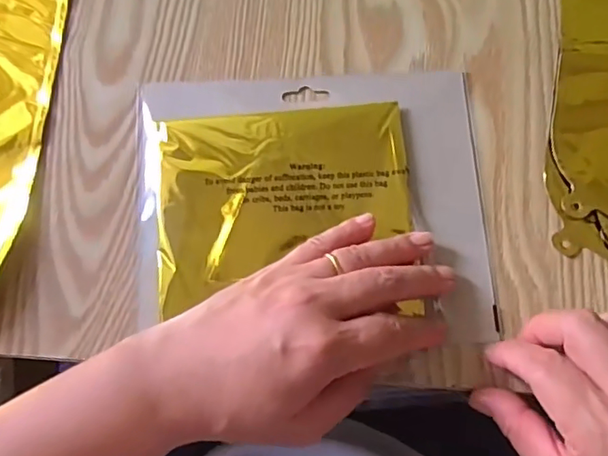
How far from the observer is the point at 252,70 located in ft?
1.09

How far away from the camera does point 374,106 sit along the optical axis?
0.32 meters

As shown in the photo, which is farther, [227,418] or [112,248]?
[112,248]

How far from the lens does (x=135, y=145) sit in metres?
0.32

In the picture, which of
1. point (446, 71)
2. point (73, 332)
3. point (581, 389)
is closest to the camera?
point (581, 389)

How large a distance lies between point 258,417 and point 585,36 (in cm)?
30.1

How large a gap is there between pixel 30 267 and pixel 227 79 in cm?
15.5

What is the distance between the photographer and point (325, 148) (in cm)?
31.1

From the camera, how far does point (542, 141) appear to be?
0.31 metres

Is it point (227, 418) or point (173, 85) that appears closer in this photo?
point (227, 418)

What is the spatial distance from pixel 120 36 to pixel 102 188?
0.338 feet

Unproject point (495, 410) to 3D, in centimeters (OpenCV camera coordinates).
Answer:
(9.6, 9.1, 26.1)

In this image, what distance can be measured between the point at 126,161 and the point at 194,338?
13.0 cm

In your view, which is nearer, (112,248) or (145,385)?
(145,385)

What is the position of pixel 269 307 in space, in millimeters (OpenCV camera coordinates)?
(-15, 36, 241)

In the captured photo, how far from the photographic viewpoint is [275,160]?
0.31m

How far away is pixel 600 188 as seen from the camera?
29.9 cm

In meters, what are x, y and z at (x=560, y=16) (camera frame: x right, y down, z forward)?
(0.166, -0.137, 0.335)

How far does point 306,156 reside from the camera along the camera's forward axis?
31.0cm

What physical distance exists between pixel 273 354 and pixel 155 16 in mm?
239

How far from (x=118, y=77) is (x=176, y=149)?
6.6 cm

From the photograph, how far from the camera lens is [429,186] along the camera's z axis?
30.6 cm

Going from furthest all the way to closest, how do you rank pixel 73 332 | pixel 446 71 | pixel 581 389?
pixel 446 71 > pixel 73 332 > pixel 581 389
